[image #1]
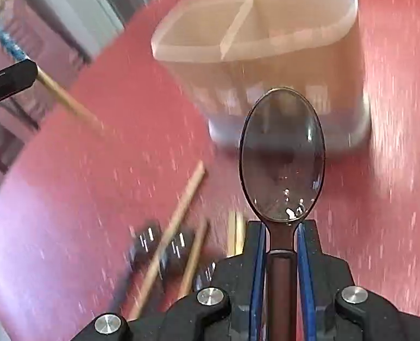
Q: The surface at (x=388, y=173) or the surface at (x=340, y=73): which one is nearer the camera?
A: Between the surface at (x=340, y=73) and the surface at (x=388, y=173), the nearer to the camera turns out to be the surface at (x=340, y=73).
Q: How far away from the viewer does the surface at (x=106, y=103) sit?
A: The depth of the surface at (x=106, y=103) is 50.6 cm.
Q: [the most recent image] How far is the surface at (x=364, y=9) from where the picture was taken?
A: The surface at (x=364, y=9) has a depth from the camera of 37.7 cm.
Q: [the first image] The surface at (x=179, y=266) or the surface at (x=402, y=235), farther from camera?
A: Ranking the surface at (x=179, y=266) and the surface at (x=402, y=235) by depth, the farther comes out as the surface at (x=179, y=266).
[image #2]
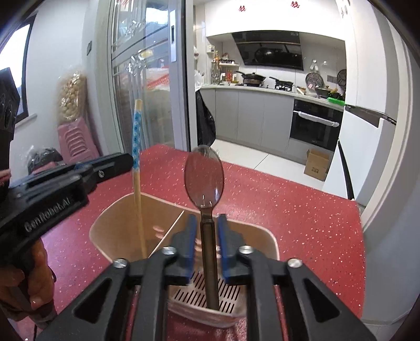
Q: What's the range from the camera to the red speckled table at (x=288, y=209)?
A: The camera sees the red speckled table at (x=288, y=209) at a depth of 31.5 cm.
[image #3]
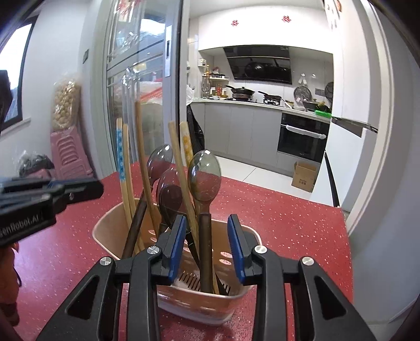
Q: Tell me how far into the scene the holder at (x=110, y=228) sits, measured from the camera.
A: The holder at (x=110, y=228) sits 15.0 cm from the camera.
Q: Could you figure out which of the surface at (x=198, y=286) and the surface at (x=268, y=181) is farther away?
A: Of the surface at (x=198, y=286) and the surface at (x=268, y=181), the more distant from the viewpoint is the surface at (x=268, y=181).
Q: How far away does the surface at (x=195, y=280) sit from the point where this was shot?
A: The surface at (x=195, y=280) sits 19.3 cm from the camera.
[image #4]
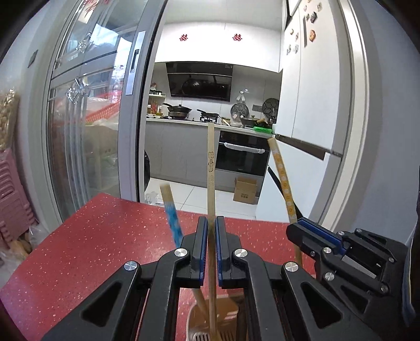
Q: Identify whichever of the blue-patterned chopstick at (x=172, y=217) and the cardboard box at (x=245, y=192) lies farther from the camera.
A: Between the blue-patterned chopstick at (x=172, y=217) and the cardboard box at (x=245, y=192), the greater distance from the camera belongs to the cardboard box.
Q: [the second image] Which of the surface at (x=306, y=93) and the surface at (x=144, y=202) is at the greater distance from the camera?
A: For the surface at (x=306, y=93) versus the surface at (x=144, y=202), the deeper object is the surface at (x=306, y=93).
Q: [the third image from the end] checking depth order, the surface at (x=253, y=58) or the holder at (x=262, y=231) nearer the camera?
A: Between the surface at (x=253, y=58) and the holder at (x=262, y=231), the one more in the foreground is the holder at (x=262, y=231).
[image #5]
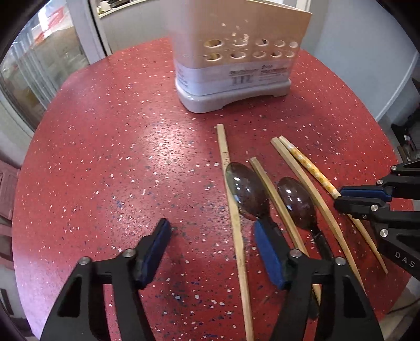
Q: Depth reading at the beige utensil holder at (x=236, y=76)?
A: The beige utensil holder at (x=236, y=76) has a depth from the camera of 13.6 cm.
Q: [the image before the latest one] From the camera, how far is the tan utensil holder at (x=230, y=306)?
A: The tan utensil holder at (x=230, y=306) sits 11.7 cm from the camera.
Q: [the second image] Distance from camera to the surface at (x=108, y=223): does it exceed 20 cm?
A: No
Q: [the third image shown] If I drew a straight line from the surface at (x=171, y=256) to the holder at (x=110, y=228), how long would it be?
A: Straight-line distance, the surface at (x=171, y=256) to the holder at (x=110, y=228): 11.5 cm.
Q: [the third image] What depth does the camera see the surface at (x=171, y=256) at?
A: Relative to the camera, the surface at (x=171, y=256) sits at a depth of 7.6 cm.
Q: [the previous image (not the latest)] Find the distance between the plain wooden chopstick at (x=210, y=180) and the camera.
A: The range from the camera to the plain wooden chopstick at (x=210, y=180) is 13.9 cm.
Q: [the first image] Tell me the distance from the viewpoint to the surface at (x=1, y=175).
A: Looking through the camera, the surface at (x=1, y=175) is about 148.7 cm away.
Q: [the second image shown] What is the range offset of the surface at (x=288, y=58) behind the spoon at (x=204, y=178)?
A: The surface at (x=288, y=58) is more remote from the camera than the spoon at (x=204, y=178) by 134.2 cm.
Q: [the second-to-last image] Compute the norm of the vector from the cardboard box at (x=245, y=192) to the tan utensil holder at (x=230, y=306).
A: The segment joining the cardboard box at (x=245, y=192) and the tan utensil holder at (x=230, y=306) has a length of 168.0 cm.
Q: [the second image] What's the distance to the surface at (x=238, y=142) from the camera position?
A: Looking through the camera, the surface at (x=238, y=142) is about 212.6 cm away.
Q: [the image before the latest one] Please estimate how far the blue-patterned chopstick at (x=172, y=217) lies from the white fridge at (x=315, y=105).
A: Going straight from the blue-patterned chopstick at (x=172, y=217) to the white fridge at (x=315, y=105) covers 74.2 cm.
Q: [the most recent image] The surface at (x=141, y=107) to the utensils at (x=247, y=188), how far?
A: The vector from the surface at (x=141, y=107) to the utensils at (x=247, y=188) has a length of 18.7 cm.
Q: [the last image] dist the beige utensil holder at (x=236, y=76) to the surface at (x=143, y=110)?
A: The beige utensil holder at (x=236, y=76) and the surface at (x=143, y=110) are 13.7 cm apart.
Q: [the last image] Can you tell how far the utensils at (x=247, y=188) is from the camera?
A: The depth of the utensils at (x=247, y=188) is 13.2 cm.
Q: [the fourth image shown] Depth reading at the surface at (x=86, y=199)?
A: The surface at (x=86, y=199) has a depth from the camera of 57.7 cm.
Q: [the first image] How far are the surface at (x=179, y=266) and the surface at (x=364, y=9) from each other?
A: The real-world distance between the surface at (x=179, y=266) and the surface at (x=364, y=9) is approximately 39.1 cm.
